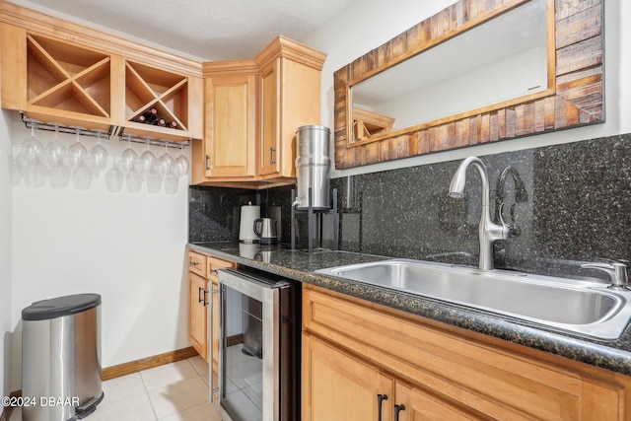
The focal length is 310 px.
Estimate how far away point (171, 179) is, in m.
2.443
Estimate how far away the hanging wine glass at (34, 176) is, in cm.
193.3
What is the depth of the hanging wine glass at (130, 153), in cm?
208.6
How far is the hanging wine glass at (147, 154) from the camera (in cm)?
211.5
